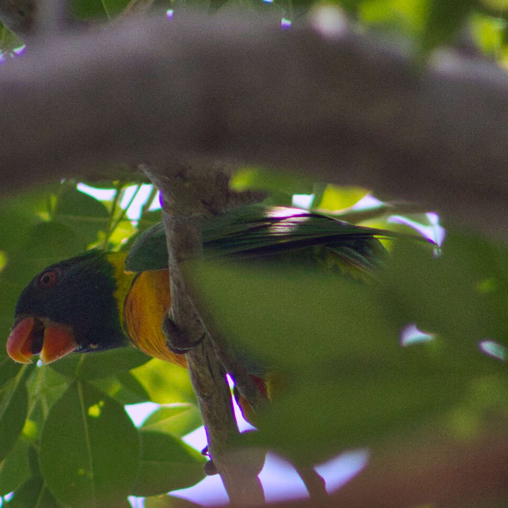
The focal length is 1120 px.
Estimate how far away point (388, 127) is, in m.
0.265
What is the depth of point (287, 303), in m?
0.262
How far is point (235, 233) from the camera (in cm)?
58.0
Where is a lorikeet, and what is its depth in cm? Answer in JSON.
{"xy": [141, 281], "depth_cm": 66.3}
